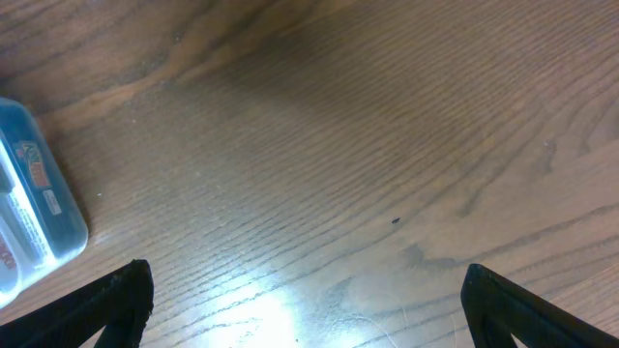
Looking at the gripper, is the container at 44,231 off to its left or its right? left
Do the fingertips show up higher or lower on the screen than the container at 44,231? lower
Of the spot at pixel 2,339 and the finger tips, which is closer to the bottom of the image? the spot at pixel 2,339
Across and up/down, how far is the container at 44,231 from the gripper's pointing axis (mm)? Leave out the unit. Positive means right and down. -155, 37
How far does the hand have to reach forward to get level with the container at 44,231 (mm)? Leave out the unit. 79
